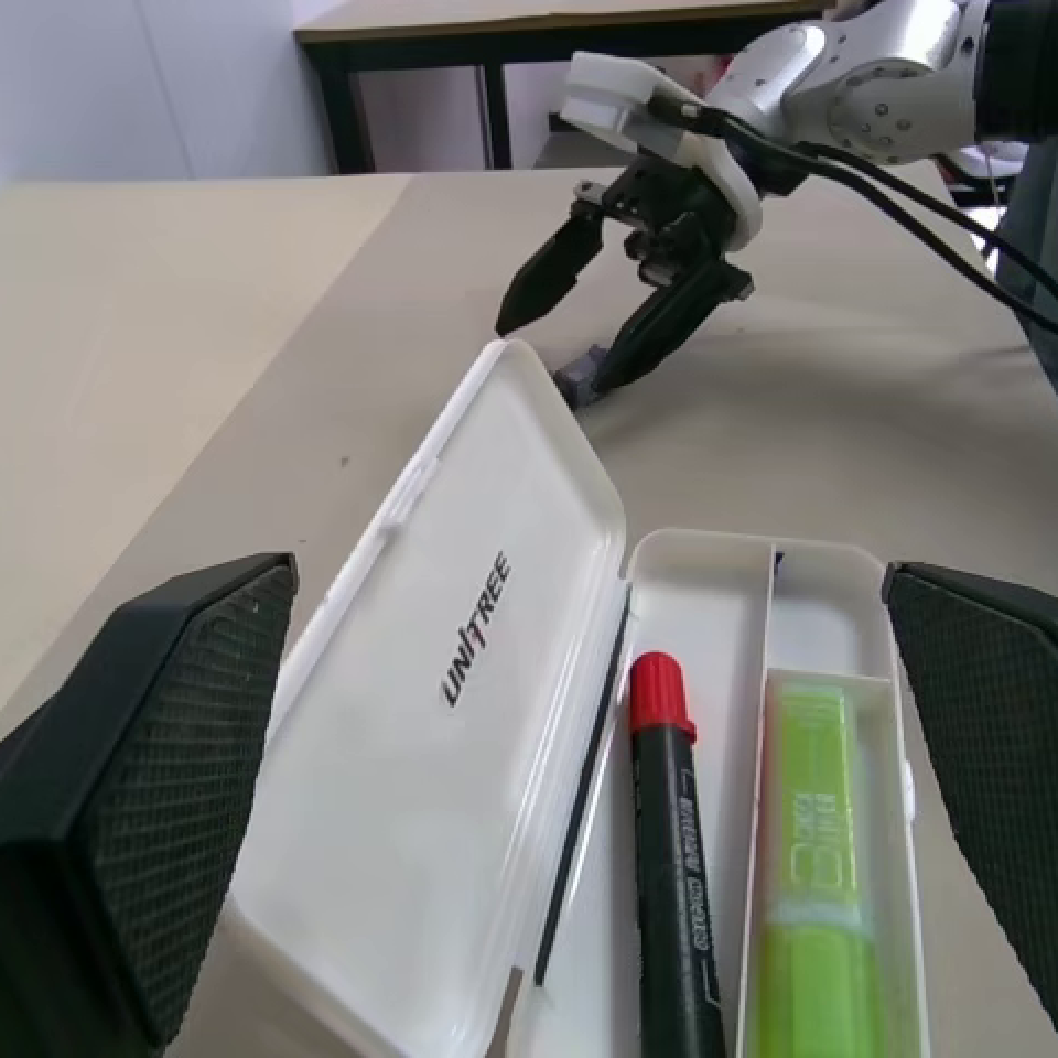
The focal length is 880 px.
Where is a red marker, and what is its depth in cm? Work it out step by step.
Location: (675, 880)
Edges: (636, 857), (705, 854)
Size in the image = sqrt((705 - 636)**2 + (857 - 854)**2) = 69 px
Actual size ~ 1.7 cm
Distance from the camera = focal length * actual size / size in the image = 880 * 1.7 / 69 = 21.7 cm
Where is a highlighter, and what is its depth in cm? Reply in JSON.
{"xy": [836, 858], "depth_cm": 22.3}
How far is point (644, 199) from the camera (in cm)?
37.8
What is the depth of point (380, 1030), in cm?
16.9
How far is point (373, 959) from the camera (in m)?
0.171
